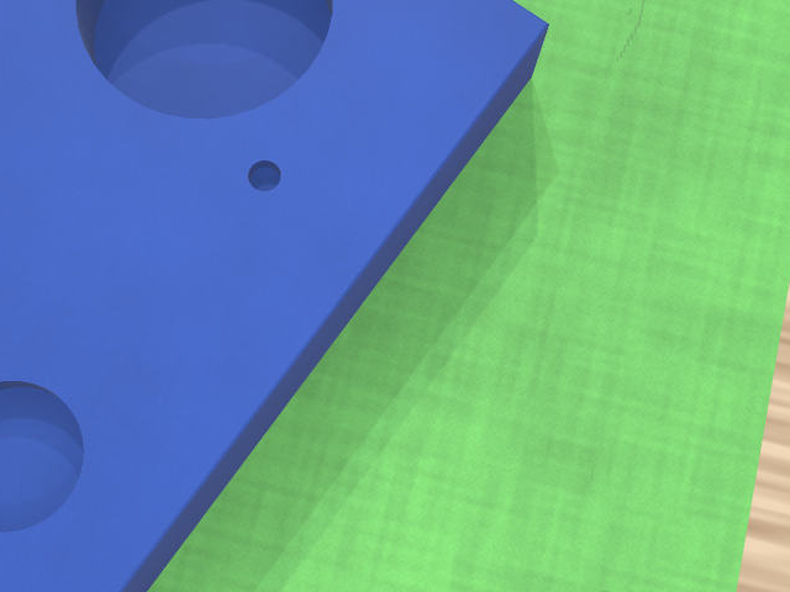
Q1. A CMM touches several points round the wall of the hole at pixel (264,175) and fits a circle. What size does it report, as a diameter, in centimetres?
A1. 0.7 cm

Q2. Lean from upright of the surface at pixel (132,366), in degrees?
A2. 90°

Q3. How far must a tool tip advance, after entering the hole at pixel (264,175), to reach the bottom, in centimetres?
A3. 0.4 cm

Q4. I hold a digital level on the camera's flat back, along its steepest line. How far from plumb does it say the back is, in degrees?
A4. 76°

